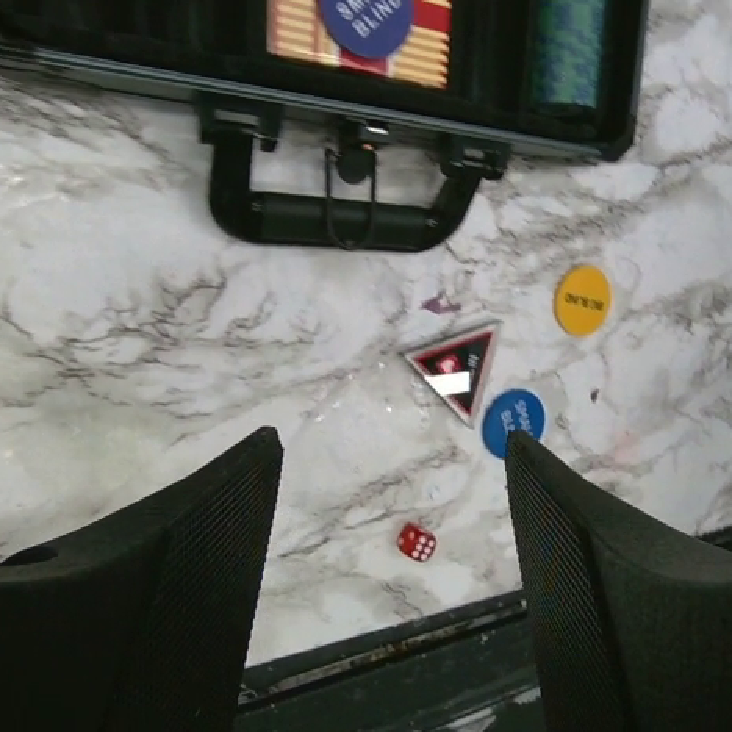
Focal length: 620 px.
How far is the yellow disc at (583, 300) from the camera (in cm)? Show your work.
True size ≈ 4.6 cm
Opposite edges: (583, 266), (583, 333)
Size in the image = 333 - 266 = 67 px
Depth = focal length · true size / size in the image = 620 · 4.6 / 67 = 42.6 cm
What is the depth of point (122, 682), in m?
0.070
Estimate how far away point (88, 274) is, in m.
0.281
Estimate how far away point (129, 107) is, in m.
0.276
